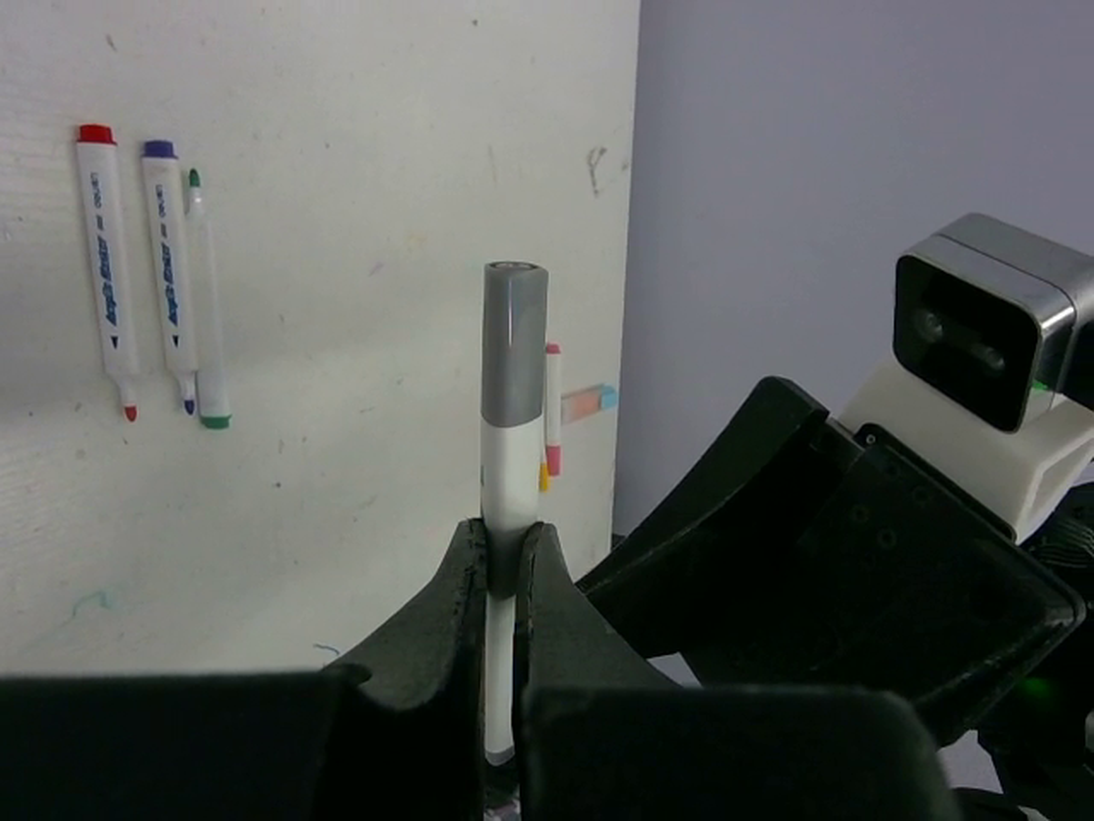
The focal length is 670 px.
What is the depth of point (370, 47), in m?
0.355
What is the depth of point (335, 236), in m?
0.354
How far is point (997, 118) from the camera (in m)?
0.580
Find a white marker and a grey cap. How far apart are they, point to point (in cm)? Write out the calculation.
White marker: pixel (96, 149), depth ≈ 23.8 cm
Grey cap: pixel (515, 286), depth ≈ 12.0 cm
Gap across the image ≈ 17.5 cm
Depth gap = 23.8 - 12.0 = 11.8 cm
Total distance = √(gap across the image² + depth gap²) = √(17.5² + 11.8²) = 21.1 cm
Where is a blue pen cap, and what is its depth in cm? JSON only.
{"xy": [161, 149], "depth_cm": 26.1}
